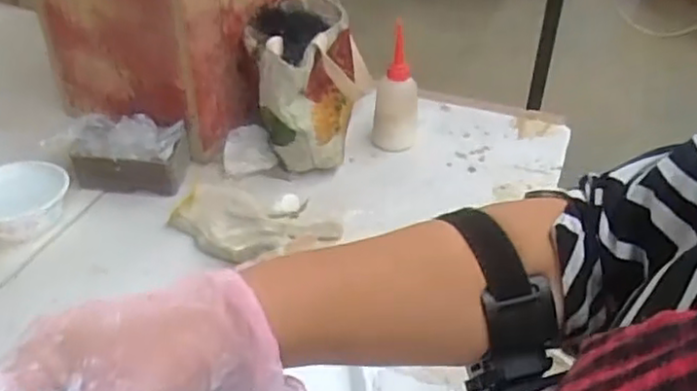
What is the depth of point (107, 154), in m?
0.795
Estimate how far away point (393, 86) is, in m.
0.879
